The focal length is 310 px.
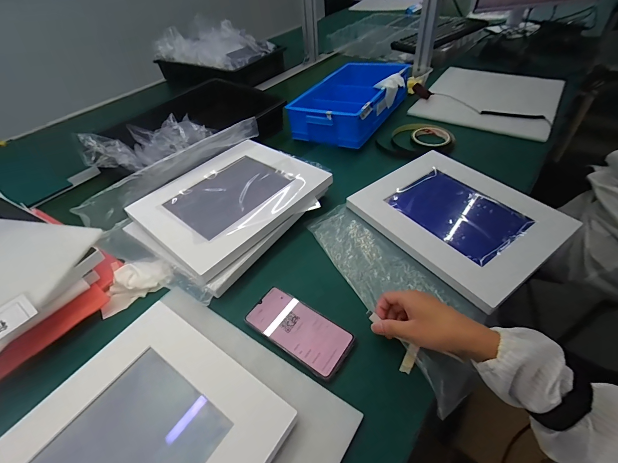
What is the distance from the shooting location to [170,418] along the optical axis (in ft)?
1.140

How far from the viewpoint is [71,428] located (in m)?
0.349

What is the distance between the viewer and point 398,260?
513 mm

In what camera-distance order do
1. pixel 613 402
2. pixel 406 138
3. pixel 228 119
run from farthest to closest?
pixel 228 119 > pixel 406 138 > pixel 613 402

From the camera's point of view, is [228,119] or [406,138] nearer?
[406,138]

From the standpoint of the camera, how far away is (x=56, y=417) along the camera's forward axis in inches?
13.86

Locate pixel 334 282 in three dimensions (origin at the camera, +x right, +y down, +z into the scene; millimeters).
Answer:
(40, 80, 488)

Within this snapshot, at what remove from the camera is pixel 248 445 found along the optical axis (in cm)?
32.5

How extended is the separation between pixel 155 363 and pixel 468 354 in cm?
37.2

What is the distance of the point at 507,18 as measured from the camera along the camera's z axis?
47.36 inches

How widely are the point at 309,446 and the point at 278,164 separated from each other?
0.471 m

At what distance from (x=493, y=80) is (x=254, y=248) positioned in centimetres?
83.4

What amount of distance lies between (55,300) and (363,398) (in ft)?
1.338

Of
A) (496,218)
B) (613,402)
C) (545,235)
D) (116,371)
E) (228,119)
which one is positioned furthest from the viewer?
(228,119)

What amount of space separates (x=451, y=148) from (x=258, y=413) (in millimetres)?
657

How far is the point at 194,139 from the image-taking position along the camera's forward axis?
2.231 feet

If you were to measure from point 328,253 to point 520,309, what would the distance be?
889mm

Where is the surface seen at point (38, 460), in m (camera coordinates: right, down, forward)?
(-0.285, 0.242, 0.330)

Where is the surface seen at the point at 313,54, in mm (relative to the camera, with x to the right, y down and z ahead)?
(18, -651, 1155)

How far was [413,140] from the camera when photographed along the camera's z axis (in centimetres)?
72.9

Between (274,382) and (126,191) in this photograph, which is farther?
(126,191)

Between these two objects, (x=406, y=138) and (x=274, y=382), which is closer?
(x=274, y=382)

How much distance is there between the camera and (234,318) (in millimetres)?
447
